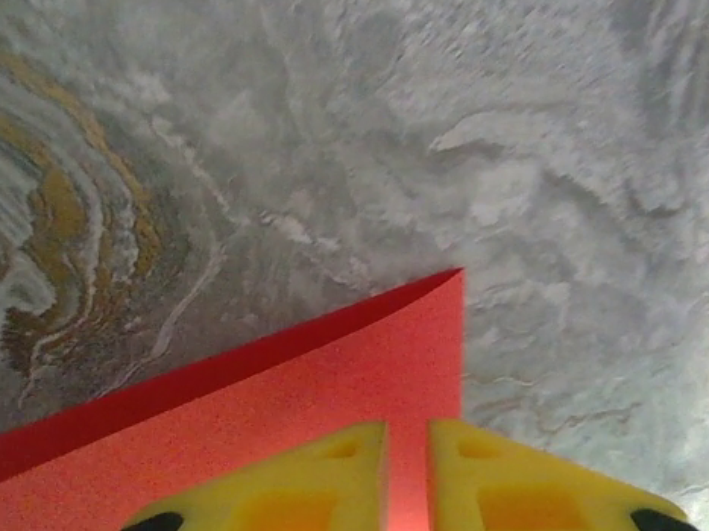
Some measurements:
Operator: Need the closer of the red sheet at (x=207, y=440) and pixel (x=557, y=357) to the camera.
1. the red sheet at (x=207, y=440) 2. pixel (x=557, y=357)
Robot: 1
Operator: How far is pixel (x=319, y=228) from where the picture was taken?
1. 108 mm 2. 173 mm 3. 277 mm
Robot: 1
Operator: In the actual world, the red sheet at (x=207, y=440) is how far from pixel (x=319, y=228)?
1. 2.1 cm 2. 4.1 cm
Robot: 2
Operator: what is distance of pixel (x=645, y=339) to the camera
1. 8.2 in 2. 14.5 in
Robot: 1
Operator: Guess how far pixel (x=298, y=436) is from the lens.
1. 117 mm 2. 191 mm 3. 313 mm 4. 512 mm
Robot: 1
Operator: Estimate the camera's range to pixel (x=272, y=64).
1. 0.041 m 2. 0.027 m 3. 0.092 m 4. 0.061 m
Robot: 3
